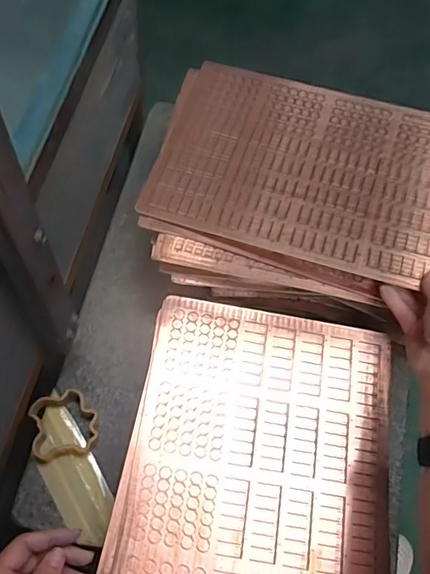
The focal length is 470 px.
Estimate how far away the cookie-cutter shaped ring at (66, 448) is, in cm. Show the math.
Endpoints: (53, 390), (53, 460)
Real size ≈ 7.7 cm
Size in pixels = 460 − 390 = 70 px
Depth = focal length × real size / size in pixels = 470 × 7.7 / 70 = 51.7 cm
